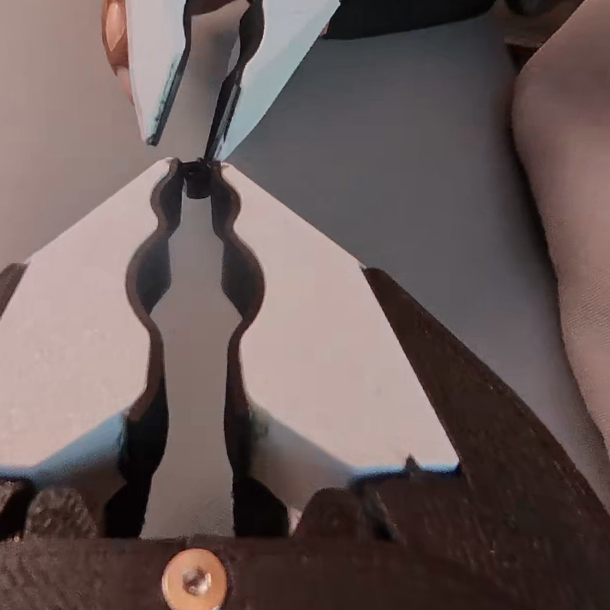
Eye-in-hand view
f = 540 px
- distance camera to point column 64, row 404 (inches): 3
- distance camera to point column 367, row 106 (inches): 11
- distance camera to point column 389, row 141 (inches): 10
